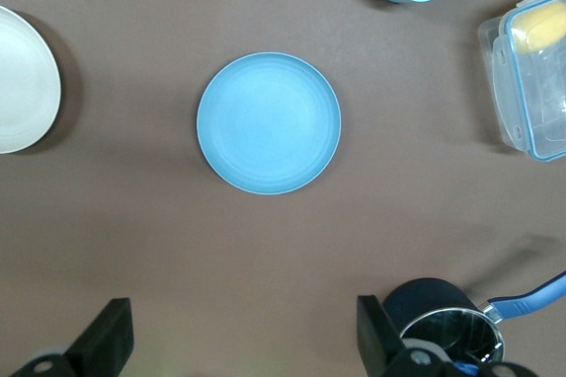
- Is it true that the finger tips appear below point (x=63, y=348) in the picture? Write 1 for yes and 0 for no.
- 0.
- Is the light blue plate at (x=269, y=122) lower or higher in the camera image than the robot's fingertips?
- Higher.
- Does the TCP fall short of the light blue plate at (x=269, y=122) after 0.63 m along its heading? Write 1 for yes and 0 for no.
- 0
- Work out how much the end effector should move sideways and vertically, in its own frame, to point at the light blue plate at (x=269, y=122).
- Right 1.2 cm, up 7.1 cm.
